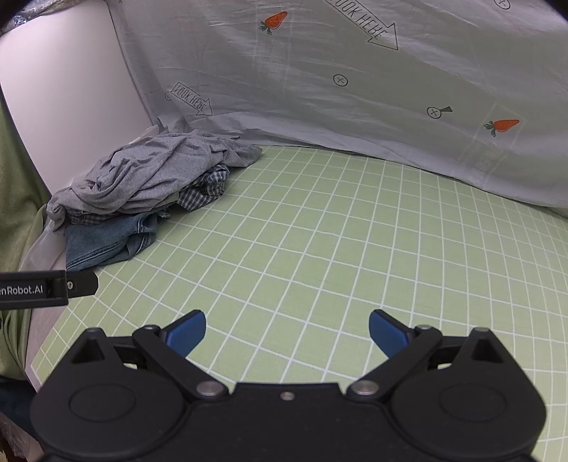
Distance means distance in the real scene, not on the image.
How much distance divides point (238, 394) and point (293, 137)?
0.58m

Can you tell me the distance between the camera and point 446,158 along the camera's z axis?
17.77 inches

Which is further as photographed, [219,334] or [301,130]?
[301,130]

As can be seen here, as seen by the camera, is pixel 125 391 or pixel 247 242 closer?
pixel 125 391

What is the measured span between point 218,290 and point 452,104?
0.49 m

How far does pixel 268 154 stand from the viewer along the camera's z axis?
566mm

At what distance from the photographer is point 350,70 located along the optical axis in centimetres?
40.5

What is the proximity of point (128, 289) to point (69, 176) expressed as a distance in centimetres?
41.1

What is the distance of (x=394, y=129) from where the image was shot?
467 millimetres

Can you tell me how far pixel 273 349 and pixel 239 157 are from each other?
38.4 centimetres

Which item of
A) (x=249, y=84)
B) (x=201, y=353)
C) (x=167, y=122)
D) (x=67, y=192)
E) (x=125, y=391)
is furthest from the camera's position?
(x=167, y=122)

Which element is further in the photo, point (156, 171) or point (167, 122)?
point (167, 122)

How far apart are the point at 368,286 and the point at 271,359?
5.62 inches

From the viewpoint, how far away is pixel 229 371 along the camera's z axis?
24.8 centimetres

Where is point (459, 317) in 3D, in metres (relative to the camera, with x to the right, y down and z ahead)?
(0.203, 0.087, 0.260)

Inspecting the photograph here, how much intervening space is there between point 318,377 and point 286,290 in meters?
0.11

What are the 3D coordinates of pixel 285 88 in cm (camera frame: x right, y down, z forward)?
(-0.9, -33.4, 49.5)

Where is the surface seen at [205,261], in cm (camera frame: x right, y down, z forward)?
(-11.9, 2.3, 35.9)

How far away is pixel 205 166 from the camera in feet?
1.38

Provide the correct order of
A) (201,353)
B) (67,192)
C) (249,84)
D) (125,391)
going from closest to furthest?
1. (125,391)
2. (201,353)
3. (67,192)
4. (249,84)

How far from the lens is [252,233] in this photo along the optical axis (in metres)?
0.39

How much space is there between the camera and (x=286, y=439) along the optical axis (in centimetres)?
4.1

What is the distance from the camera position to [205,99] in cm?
59.5
